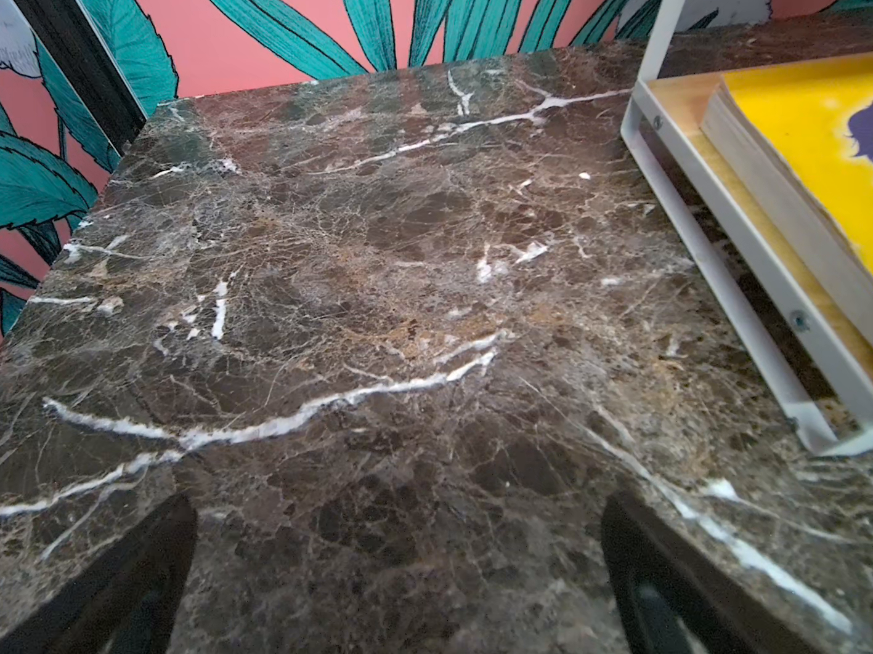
Operator: Teleop check — nudging the hand 5 cm forward, would it still be short of the yellow-spined book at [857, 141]? Format: JSON
Robot: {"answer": true}
Operator: How far must the end effector travel sideways and vertically to aim directly at the yellow-spined book? Give it in cm. Format: JSON Use signs: + is right and down.
Robot: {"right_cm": 19.2, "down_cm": -5.8}
